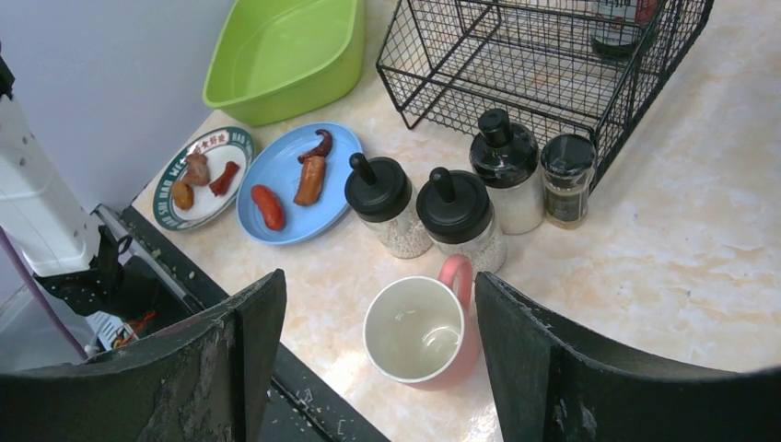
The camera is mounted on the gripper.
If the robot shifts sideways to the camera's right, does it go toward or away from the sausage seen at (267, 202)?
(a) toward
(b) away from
(b)
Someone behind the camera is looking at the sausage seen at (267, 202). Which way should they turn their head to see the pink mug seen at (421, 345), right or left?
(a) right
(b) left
(a)
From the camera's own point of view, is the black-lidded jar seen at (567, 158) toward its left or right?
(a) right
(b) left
(a)
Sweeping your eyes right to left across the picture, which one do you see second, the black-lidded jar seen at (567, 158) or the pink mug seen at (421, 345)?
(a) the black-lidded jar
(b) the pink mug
(b)
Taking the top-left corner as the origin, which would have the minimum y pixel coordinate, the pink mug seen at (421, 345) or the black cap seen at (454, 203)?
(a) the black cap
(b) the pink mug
(a)
